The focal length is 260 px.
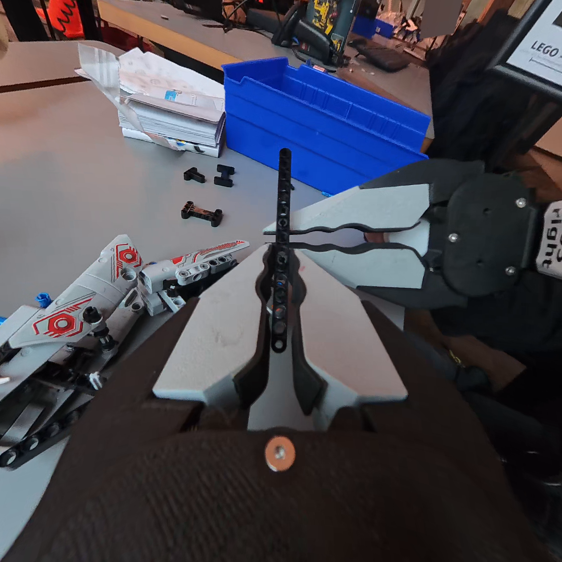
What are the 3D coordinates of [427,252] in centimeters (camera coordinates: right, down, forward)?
(9.7, -1.9, 16.8)

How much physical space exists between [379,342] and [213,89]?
0.572 metres

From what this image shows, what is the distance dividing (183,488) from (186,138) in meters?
0.401

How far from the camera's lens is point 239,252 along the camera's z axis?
26.7 centimetres

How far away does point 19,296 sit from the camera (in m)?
0.186

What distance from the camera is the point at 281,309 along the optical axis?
0.127 metres

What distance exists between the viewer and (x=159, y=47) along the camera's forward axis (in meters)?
0.551

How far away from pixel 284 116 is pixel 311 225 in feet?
0.822

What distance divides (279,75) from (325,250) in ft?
1.503

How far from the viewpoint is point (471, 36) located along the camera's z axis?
6.664 ft

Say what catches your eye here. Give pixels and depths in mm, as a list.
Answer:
- blue bin (324,126): 315 mm
- grey table (58,199): 251 mm
- partly built model (85,299): 139 mm

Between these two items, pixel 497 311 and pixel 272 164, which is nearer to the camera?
pixel 497 311

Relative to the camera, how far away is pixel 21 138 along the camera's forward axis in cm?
29.4

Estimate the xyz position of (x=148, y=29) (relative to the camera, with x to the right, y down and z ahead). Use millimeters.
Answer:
(-272, -522, 522)

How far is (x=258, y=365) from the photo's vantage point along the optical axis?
0.238 ft

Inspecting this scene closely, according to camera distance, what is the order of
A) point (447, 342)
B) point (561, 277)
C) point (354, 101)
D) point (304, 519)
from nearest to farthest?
point (304, 519), point (561, 277), point (354, 101), point (447, 342)

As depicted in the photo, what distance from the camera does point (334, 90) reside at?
453 millimetres

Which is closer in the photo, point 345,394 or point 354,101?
point 345,394
